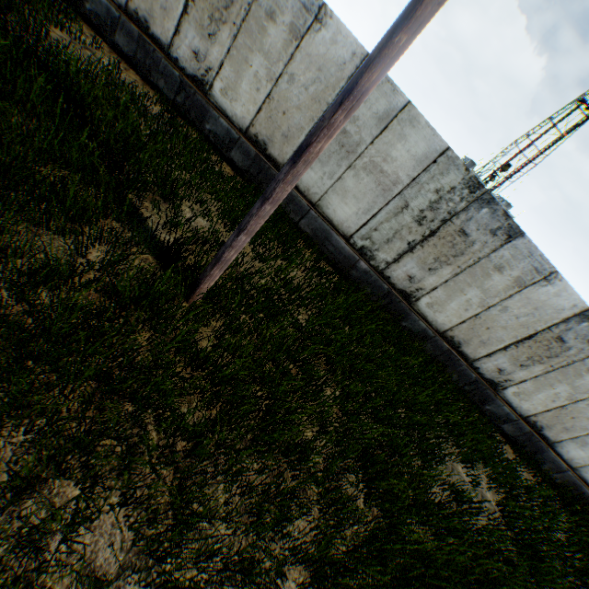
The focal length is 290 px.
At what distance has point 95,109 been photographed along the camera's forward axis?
5.15 meters

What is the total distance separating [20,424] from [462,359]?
916 cm

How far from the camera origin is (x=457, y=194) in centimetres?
643

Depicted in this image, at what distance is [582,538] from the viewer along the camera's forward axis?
7973 millimetres

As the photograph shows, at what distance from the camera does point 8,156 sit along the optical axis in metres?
3.28

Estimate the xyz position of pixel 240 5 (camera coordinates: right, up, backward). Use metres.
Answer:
(-1.10, 5.91, -6.01)

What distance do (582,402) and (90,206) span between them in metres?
11.8

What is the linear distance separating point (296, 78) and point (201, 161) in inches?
107

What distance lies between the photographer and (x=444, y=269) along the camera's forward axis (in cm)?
727

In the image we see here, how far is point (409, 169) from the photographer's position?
21.3 ft

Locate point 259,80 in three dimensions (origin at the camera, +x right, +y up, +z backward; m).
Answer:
(-0.79, 4.76, -6.55)

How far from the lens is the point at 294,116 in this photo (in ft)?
21.9

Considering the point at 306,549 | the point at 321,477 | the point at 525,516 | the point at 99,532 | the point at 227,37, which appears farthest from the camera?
the point at 525,516

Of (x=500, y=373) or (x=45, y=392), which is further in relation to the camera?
(x=500, y=373)

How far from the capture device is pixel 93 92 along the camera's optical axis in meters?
4.84

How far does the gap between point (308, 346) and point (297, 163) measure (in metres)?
3.15

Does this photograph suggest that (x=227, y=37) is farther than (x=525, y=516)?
No

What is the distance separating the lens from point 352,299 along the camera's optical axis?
705 cm

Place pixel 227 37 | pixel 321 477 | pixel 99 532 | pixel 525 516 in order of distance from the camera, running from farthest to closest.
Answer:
1. pixel 525 516
2. pixel 227 37
3. pixel 321 477
4. pixel 99 532

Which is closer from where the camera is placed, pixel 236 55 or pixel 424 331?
pixel 236 55

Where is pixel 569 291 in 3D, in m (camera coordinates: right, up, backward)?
(6.22, 0.07, -6.67)

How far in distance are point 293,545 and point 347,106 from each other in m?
4.30

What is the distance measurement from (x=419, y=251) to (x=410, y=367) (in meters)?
2.88
